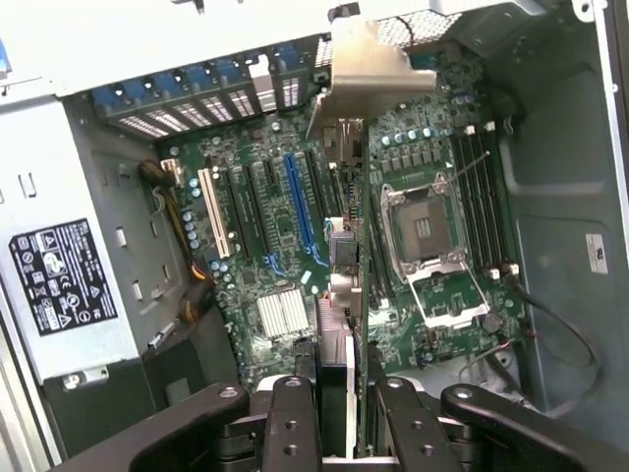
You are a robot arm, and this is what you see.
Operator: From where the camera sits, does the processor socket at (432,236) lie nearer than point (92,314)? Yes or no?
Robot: no
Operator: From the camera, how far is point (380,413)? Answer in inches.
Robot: 4.0 inches
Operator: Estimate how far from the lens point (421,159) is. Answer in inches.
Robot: 15.0 inches
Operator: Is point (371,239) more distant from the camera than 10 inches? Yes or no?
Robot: yes
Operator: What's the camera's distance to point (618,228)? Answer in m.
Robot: 0.258 meters
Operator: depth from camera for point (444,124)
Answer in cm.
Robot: 38.0 centimeters
